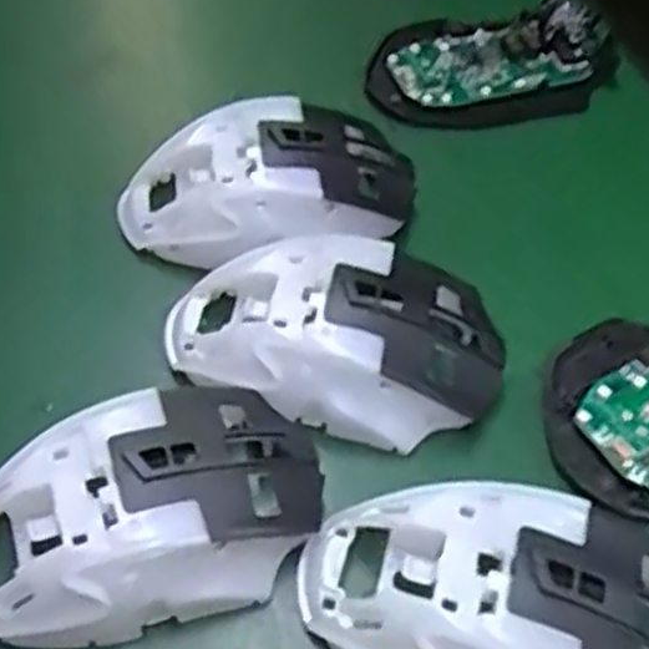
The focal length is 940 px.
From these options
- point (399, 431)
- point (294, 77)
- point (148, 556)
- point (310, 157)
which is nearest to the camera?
point (148, 556)

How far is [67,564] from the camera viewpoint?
0.851ft

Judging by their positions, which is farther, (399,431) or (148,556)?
(399,431)

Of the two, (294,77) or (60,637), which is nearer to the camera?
(60,637)

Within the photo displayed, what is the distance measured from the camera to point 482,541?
26.8cm

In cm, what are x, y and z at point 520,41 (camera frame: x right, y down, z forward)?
(9.0, -13.0, 43.4)

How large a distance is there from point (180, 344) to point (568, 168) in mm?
191

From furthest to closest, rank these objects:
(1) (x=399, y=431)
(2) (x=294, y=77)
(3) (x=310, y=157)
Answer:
(2) (x=294, y=77) → (3) (x=310, y=157) → (1) (x=399, y=431)

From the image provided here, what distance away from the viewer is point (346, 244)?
0.323m

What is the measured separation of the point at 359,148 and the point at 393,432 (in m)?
0.118

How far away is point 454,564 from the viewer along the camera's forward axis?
26.5cm

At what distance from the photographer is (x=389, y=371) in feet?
0.996

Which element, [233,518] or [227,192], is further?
[227,192]

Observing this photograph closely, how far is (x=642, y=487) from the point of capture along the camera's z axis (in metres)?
0.309

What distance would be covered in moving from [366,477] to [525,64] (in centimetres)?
21.9

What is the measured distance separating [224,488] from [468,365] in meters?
0.096

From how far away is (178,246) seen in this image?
0.353m

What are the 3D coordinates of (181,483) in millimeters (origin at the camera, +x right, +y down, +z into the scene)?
(-41, 46, 271)

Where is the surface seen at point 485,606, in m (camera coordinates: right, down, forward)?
(0.042, 0.074, 0.256)

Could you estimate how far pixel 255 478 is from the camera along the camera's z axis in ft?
0.922

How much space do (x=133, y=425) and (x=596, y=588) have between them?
5.40 inches

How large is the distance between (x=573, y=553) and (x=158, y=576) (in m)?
0.115

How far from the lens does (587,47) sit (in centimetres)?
43.4
